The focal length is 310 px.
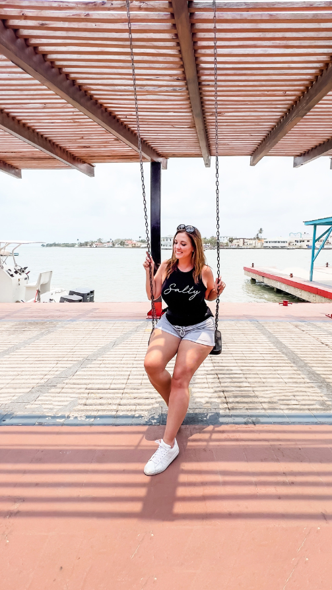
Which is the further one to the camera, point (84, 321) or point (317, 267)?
point (317, 267)

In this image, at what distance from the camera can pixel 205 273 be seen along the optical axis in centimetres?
251

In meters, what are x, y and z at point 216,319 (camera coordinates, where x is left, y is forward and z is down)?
(-0.43, 2.61, 0.20)

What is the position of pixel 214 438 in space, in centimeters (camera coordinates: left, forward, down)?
(-38, 246, 111)

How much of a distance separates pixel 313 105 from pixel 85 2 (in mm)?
2379

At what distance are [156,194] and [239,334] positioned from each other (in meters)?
3.13

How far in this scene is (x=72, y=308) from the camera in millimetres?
7235

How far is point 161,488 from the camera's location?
1.97 m

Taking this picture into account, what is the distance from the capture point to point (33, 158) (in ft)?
19.9

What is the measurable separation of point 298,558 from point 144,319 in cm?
480

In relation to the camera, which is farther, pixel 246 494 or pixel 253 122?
pixel 253 122

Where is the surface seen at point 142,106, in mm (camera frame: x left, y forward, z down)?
(292, 3744, -2328)

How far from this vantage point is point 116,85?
10.6 ft

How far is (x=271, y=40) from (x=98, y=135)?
2.99 m

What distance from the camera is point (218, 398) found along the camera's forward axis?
10.1 ft

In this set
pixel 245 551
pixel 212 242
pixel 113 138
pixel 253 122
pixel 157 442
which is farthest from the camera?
pixel 212 242

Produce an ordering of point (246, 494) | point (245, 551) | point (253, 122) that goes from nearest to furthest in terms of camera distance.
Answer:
point (245, 551), point (246, 494), point (253, 122)

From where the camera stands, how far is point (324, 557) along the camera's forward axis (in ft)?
5.10

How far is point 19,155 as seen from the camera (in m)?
5.97

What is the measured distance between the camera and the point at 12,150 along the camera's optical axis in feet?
18.5

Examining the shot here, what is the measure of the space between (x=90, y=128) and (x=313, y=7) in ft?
10.6

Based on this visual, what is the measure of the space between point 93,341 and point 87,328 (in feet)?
2.64

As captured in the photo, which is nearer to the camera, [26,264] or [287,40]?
[287,40]
